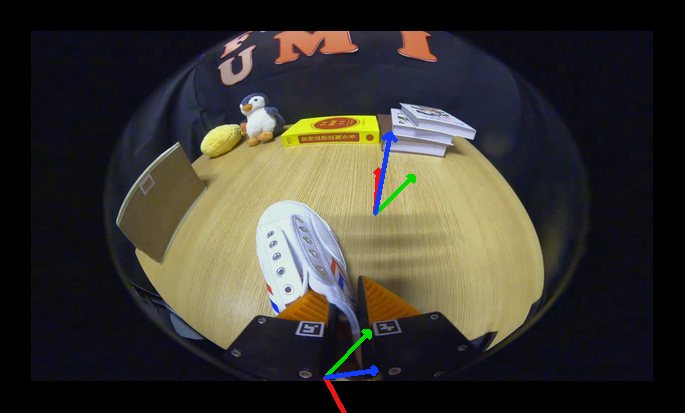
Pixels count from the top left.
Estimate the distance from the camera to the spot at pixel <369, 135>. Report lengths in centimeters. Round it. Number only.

37

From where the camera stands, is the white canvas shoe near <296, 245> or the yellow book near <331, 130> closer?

white canvas shoe

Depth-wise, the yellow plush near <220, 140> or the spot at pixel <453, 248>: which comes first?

spot at pixel <453, 248>

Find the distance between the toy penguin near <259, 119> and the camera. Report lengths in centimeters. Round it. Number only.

42

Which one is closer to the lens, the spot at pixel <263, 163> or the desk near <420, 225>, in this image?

desk near <420, 225>

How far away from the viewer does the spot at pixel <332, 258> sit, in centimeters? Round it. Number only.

15

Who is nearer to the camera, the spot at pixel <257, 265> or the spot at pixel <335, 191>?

spot at pixel <257, 265>

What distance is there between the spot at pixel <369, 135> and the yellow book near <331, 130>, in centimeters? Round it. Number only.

9

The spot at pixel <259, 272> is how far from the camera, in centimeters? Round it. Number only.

17

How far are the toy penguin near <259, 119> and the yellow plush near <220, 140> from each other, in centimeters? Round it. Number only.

17

